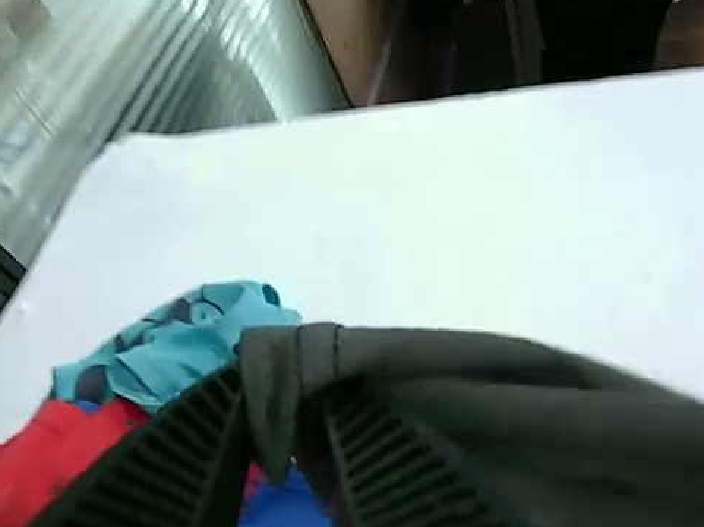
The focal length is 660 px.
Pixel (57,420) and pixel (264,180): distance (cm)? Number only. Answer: 28.0
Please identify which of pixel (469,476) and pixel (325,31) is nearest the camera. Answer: pixel (469,476)
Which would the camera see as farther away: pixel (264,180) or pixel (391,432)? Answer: pixel (264,180)
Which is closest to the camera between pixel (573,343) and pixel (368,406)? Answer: pixel (368,406)
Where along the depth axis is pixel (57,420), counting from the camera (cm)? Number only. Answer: 38.1
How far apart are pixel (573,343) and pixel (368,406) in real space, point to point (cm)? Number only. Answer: 31.8
